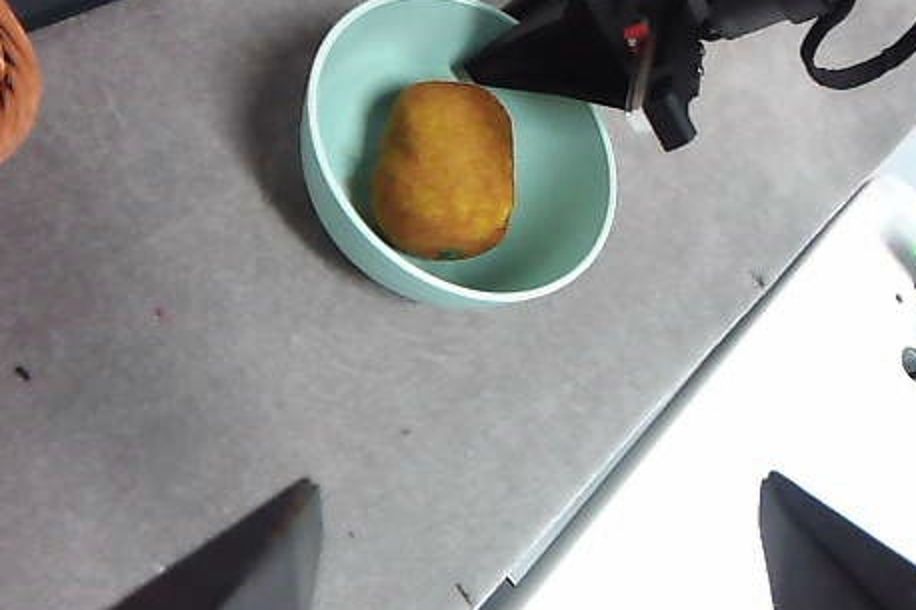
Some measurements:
required fingertip move to reach the mint-green bowl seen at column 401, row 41 (cm): 5.5 left; 3.6 up; 25.2 forward
